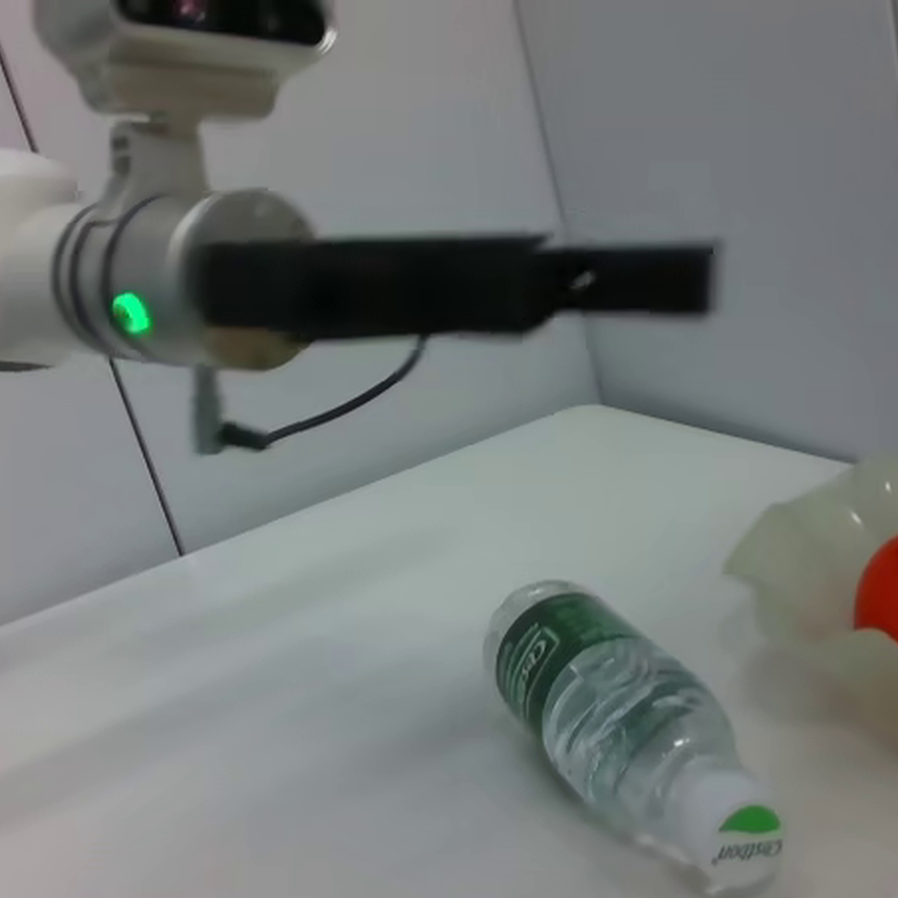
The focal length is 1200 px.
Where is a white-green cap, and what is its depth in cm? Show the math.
Position in the image: (726, 823)
Edges: (707, 772), (750, 887)
Apparent size = √((750 - 707)² + (887 - 772)²) = 123 px
True size ≈ 3.6 cm
Distance from the camera = focal length · true size / apparent size = 1200 · 3.6 / 123 = 35.1 cm
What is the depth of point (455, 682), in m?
0.584
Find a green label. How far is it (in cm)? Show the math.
Position in the image: (567, 624)
Edges: (505, 699), (601, 604)
Apparent size = √((601 - 505)² + (699 - 604)²) = 135 px
True size ≈ 5.4 cm
Distance from the camera = focal length · true size / apparent size = 1200 · 5.4 / 135 = 48.0 cm
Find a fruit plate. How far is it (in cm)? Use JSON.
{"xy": [801, 557], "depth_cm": 51.8}
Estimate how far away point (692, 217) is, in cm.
78.3
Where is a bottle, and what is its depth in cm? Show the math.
Position in the image: (628, 726)
Edges: (581, 796), (697, 680)
Apparent size = √((697 - 581)² + (796 - 680)²) = 164 px
True size ≈ 5.8 cm
Distance from the camera = focal length · true size / apparent size = 1200 · 5.8 / 164 = 42.4 cm
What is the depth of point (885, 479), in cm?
55.4
